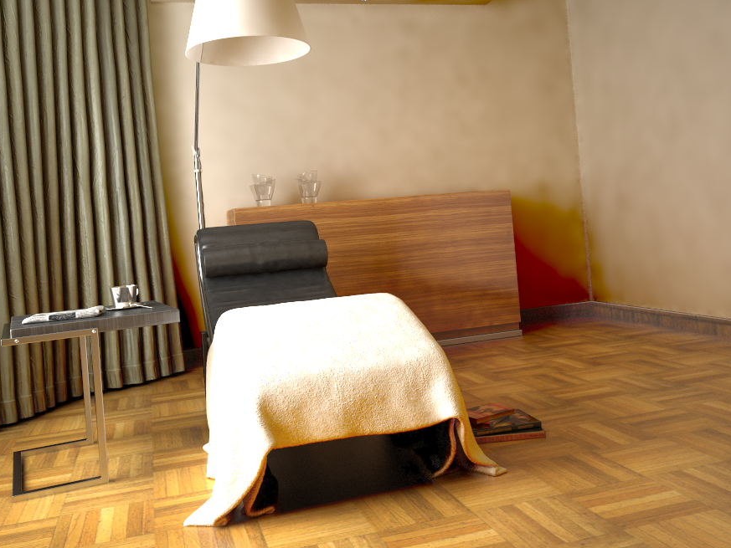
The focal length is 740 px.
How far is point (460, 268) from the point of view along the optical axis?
14.5 ft

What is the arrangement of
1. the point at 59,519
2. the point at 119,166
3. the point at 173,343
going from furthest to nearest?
the point at 173,343 > the point at 119,166 > the point at 59,519

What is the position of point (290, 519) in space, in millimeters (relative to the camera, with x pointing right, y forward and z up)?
(-197, 1988, -639)

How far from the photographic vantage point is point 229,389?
2219 millimetres

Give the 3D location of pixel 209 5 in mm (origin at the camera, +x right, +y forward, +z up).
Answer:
(-531, 2456, 915)

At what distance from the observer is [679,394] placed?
291cm

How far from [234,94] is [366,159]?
91cm

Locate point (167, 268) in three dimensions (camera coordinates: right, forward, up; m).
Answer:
(-1.10, 4.12, 0.03)

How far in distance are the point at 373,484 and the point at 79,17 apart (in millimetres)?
2813

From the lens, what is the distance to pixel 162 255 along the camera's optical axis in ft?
13.5

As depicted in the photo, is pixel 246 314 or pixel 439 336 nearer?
pixel 246 314

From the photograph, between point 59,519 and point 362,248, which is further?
point 362,248

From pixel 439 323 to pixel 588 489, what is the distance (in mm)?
2384

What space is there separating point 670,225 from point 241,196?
2546 millimetres

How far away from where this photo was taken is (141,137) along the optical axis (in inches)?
157

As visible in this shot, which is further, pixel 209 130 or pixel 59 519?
pixel 209 130

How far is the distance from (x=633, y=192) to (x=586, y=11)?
4.21 ft

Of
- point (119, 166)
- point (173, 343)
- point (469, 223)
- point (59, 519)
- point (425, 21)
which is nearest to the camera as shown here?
point (59, 519)

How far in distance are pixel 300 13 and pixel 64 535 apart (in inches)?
135

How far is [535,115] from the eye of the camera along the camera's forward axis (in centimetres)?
501

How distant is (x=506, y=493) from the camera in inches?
80.7

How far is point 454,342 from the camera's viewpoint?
4.43 meters

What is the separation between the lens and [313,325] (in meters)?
2.28
